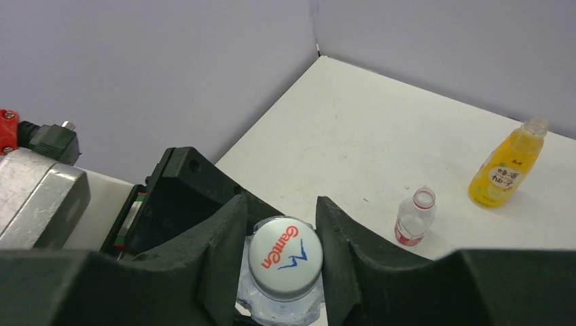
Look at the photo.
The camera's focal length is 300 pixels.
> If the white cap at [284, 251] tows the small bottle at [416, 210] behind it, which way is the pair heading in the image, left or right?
Left.
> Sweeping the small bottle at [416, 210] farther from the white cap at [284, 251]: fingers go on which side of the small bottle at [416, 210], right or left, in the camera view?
Left.
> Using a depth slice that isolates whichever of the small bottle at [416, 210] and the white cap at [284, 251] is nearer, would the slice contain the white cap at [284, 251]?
Yes.
